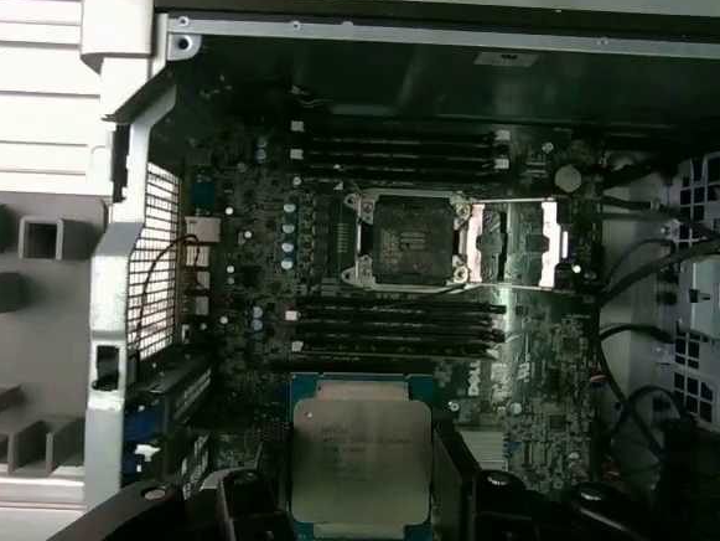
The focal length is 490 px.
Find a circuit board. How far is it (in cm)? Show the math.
Pixel: (315, 279)
Endpoints: (185, 291), (594, 313)
Apparent size = sqrt((594 - 185)**2 + (313 - 291)**2) = 410 px
Actual size ~ 30.2 cm
Distance = focal length * actual size / apparent size = 490 * 30.2 / 410 = 36.1 cm
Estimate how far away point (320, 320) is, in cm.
36.2
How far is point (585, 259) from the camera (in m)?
0.37
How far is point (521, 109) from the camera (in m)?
0.34
